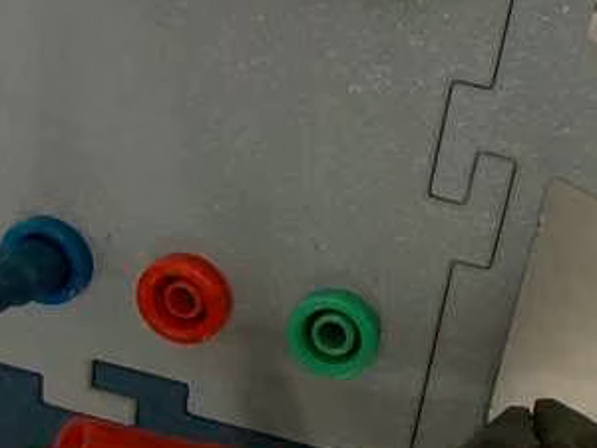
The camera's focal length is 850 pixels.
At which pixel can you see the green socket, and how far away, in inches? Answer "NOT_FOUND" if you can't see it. (329,333), 5 inches
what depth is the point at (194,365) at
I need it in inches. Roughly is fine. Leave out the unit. 5
